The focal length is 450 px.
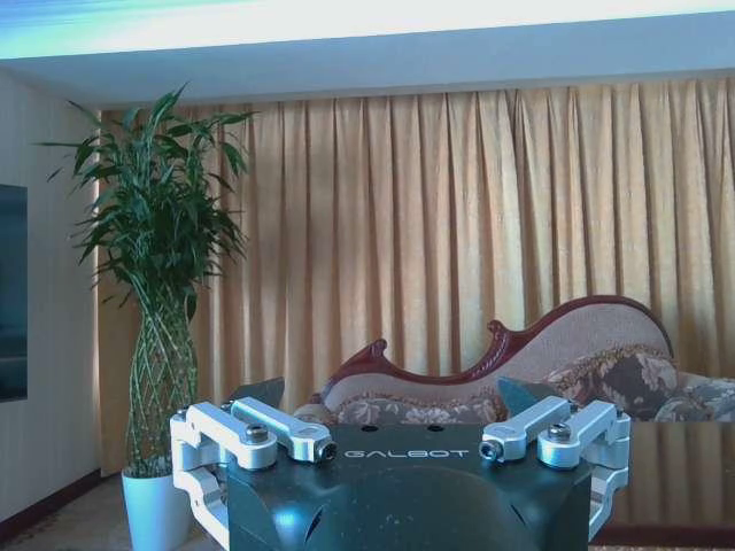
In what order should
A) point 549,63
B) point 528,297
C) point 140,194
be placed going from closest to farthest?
point 140,194, point 549,63, point 528,297

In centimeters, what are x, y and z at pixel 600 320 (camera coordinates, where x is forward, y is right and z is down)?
(209.1, 107.5, 18.4)

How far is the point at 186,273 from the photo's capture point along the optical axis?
210.2cm

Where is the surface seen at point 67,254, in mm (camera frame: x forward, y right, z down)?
(2594, -1742, -156)

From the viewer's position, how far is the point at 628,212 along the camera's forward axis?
2686mm

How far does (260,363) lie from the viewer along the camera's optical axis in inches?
109.59

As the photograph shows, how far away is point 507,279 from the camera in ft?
8.71

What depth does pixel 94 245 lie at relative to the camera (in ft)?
6.58

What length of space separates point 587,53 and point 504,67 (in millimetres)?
392

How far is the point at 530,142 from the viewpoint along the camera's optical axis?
107.53 inches

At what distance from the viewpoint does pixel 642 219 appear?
2668mm

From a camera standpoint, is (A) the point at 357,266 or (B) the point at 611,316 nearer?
(B) the point at 611,316

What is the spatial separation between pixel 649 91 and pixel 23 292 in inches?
138.56

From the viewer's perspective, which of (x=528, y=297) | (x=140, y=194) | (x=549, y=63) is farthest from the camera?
(x=528, y=297)

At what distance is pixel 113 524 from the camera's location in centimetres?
225.1

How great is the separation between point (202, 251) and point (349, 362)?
86.3cm

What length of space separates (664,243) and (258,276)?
2.44m

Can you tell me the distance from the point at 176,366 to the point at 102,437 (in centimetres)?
117.4

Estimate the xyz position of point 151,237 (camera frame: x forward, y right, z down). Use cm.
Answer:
(201.7, -97.5, -19.8)

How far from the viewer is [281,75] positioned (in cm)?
236.4

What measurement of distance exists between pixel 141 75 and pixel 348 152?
1.18 m

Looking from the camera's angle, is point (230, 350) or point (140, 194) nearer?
point (140, 194)

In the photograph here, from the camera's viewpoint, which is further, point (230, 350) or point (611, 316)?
point (230, 350)
